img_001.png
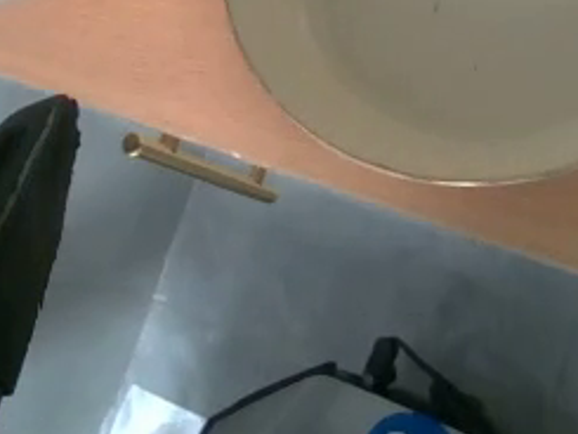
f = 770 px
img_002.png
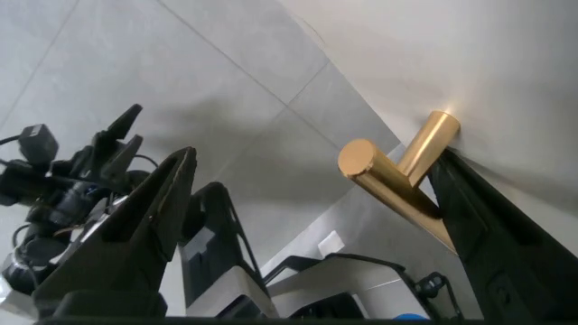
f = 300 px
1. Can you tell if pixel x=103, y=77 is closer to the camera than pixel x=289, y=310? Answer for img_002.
Yes
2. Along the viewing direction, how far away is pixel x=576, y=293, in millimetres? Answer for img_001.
940
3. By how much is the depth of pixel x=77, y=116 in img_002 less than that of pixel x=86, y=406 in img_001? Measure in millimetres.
558
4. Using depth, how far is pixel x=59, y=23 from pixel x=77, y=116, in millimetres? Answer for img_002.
165
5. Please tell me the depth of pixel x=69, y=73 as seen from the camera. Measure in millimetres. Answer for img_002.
510
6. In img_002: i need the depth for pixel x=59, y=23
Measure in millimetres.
465
